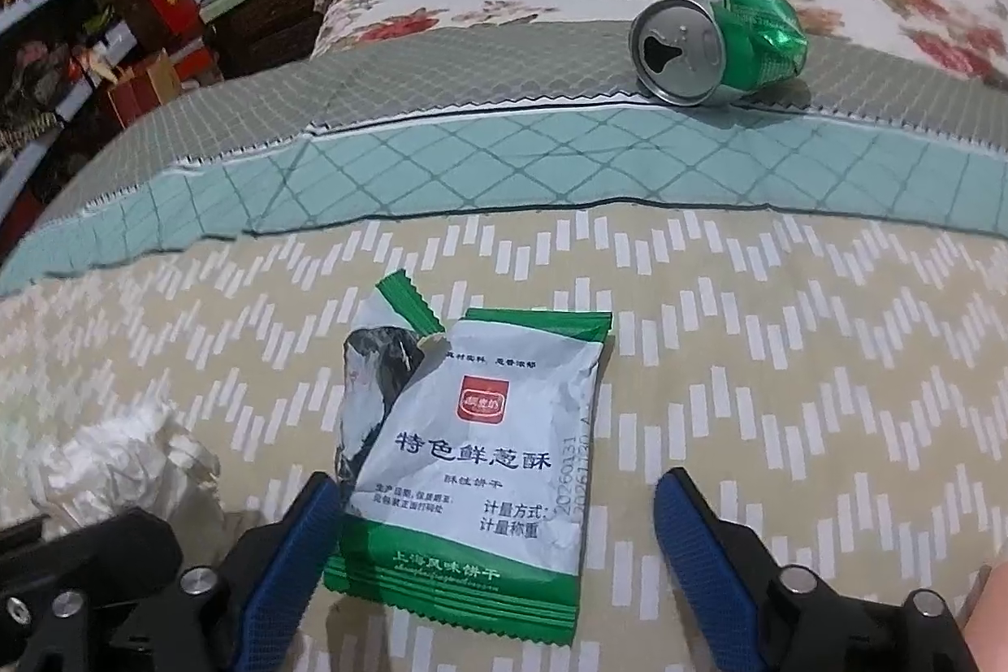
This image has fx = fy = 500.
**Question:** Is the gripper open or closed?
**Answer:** Open

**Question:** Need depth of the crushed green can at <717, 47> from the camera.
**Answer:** 7.1 inches

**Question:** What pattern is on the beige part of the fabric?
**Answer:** It has short white bars arranged in zigzag rows.

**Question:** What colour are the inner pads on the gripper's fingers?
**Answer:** Blue

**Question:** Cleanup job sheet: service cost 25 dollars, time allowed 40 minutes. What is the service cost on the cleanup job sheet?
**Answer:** The service cost is 25 dollars.

